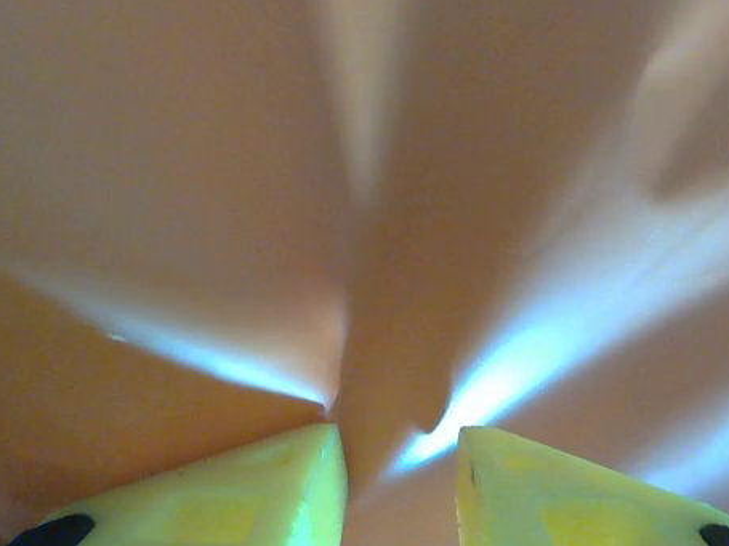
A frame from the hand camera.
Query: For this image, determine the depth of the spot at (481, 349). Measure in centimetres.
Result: Around 9.5 cm.
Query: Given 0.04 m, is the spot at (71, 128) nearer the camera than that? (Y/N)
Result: N.
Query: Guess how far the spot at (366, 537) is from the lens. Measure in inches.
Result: Around 3.8 in.
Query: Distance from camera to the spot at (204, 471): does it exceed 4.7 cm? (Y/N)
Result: Y.
